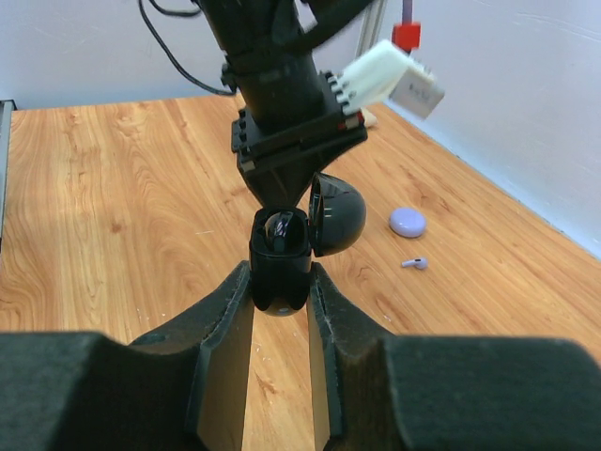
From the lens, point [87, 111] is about 0.637 m away.
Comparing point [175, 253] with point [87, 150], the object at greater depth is point [87, 150].
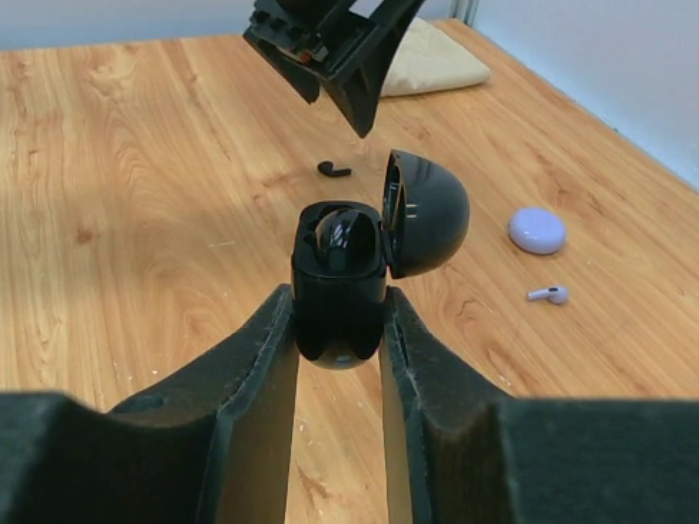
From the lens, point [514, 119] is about 0.652 m away.
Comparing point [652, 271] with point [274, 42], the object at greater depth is point [652, 271].
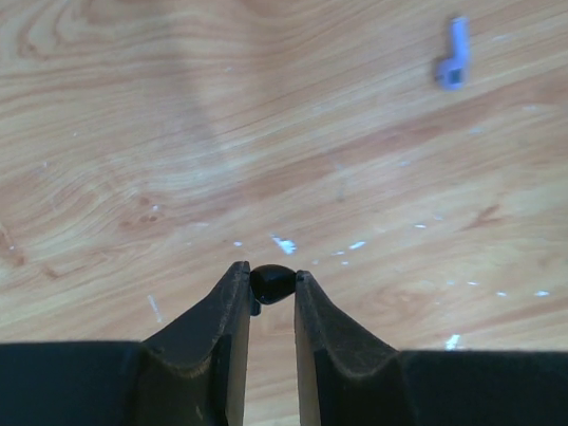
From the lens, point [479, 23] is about 0.203 m away.
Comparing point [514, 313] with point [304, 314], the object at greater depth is point [514, 313].
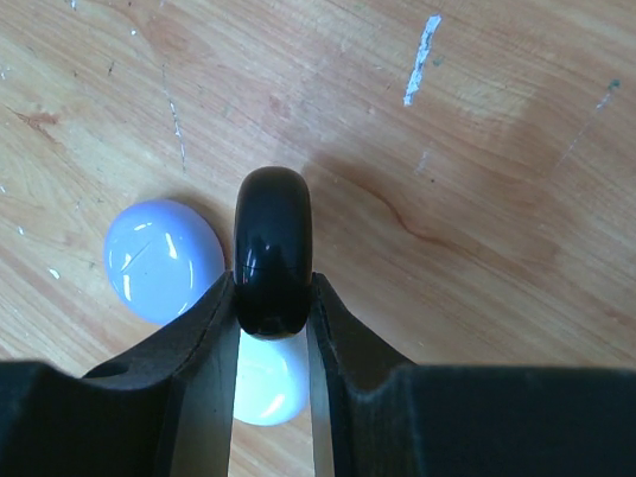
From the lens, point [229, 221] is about 0.174 m away.
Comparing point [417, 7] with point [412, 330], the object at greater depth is point [412, 330].
